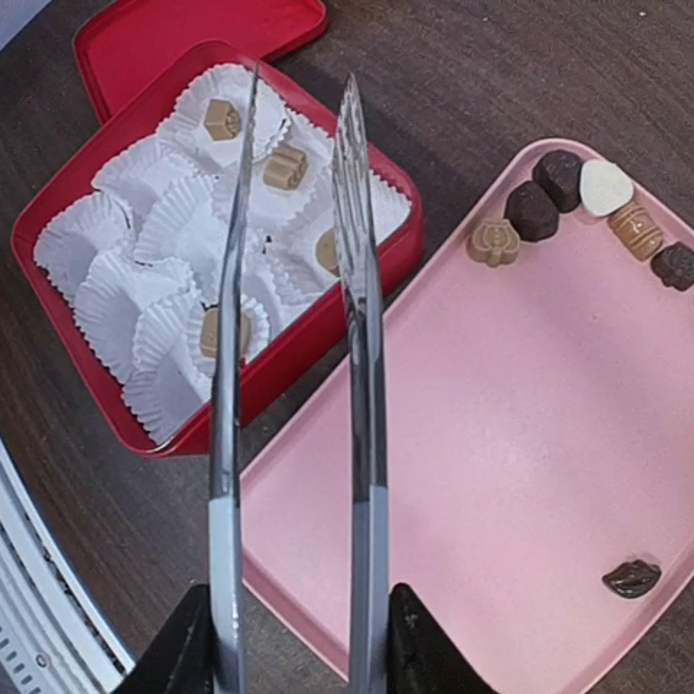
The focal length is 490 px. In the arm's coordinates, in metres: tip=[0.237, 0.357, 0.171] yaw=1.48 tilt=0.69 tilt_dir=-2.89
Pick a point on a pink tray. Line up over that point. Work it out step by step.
Pink tray: at (554, 379)
Going straight down, the gripper lands at: (383, 515)
Gap right in the image ≈ 0.093 m
Gap up in the image ≈ 0.064 m
Image right, in the arm's axes = (cos(yaw), sin(yaw)) = (cos(1.48), sin(1.48)) = (0.091, 0.996)
Image up, in the arm's axes = (-sin(yaw), cos(yaw)) = (-0.996, 0.091)
Move = gap right · image right + gap up · image up = 0.093 · (0.091, 0.996) + 0.064 · (-0.996, 0.091) = (-0.055, 0.098) m
Goal = tip + move = (0.237, 0.357) + (-0.055, 0.098) = (0.182, 0.455) m
Distance to move = √((-0.055)² + 0.098²) = 0.112 m
Lined up already (within 0.02 m)? 0.112 ≥ 0.02, so no
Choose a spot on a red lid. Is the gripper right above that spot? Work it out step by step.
Red lid: at (136, 36)
Going straight down, the gripper lands at: (383, 515)
Gap right in the image ≈ -0.178 m
Gap up in the image ≈ 0.372 m
Image right, in the arm's axes = (cos(yaw), sin(yaw)) = (cos(1.48), sin(1.48)) = (0.091, 0.996)
Image up, in the arm's axes = (-sin(yaw), cos(yaw)) = (-0.996, 0.091)
Move = gap right · image right + gap up · image up = -0.178 · (0.091, 0.996) + 0.372 · (-0.996, 0.091) = (-0.387, -0.143) m
Goal = tip + move = (0.237, 0.357) + (-0.387, -0.143) = (-0.150, 0.214) m
Distance to move = √((-0.387)² + (-0.143)²) = 0.413 m
Lined up (within 0.02 m)? 0.413 ≥ 0.02, so no
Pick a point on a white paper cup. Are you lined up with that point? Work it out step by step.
White paper cup: at (91, 224)
Going straight down, the gripper lands at: (383, 515)
Gap right in the image ≈ -0.181 m
Gap up in the image ≈ 0.183 m
Image right, in the arm's axes = (cos(yaw), sin(yaw)) = (cos(1.48), sin(1.48)) = (0.091, 0.996)
Image up, in the arm's axes = (-sin(yaw), cos(yaw)) = (-0.996, 0.091)
Move = gap right · image right + gap up · image up = -0.181 · (0.091, 0.996) + 0.183 · (-0.996, 0.091) = (-0.199, -0.164) m
Goal = tip + move = (0.237, 0.357) + (-0.199, -0.164) = (0.038, 0.193) m
Distance to move = √((-0.199)² + (-0.164)²) = 0.258 m
Lined up (within 0.02 m)? 0.258 ≥ 0.02, so no
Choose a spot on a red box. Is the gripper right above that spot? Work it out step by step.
Red box: at (304, 343)
Going straight down, the gripper lands at: (383, 515)
Gap right in the image ≈ -0.030 m
Gap up in the image ≈ 0.084 m
Image right, in the arm's axes = (cos(yaw), sin(yaw)) = (cos(1.48), sin(1.48)) = (0.091, 0.996)
Image up, in the arm's axes = (-sin(yaw), cos(yaw)) = (-0.996, 0.091)
Move = gap right · image right + gap up · image up = -0.030 · (0.091, 0.996) + 0.084 · (-0.996, 0.091) = (-0.086, -0.022) m
Goal = tip + move = (0.237, 0.357) + (-0.086, -0.022) = (0.151, 0.335) m
Distance to move = √((-0.086)² + (-0.022)²) = 0.089 m
Lined up (within 0.02 m)? 0.089 ≥ 0.02, so no
